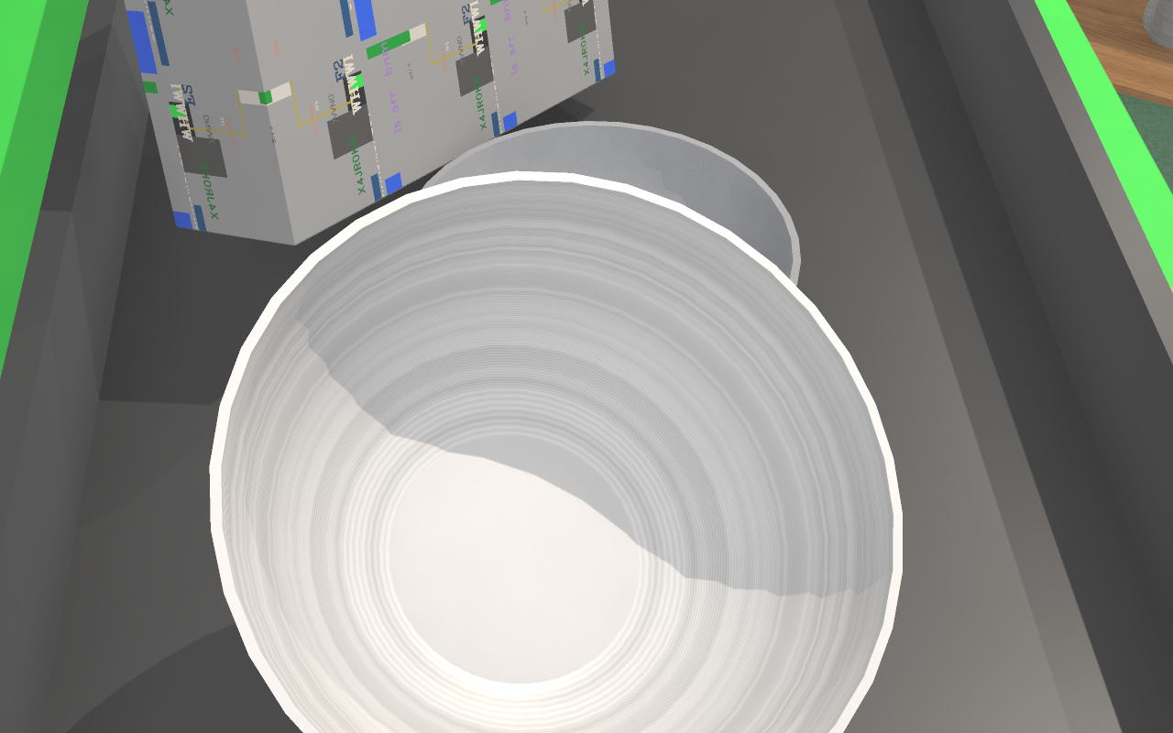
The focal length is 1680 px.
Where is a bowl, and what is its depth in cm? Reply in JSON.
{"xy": [553, 476], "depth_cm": 54.6}
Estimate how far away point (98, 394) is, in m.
0.641
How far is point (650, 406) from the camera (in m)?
0.551
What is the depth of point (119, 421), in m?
0.634
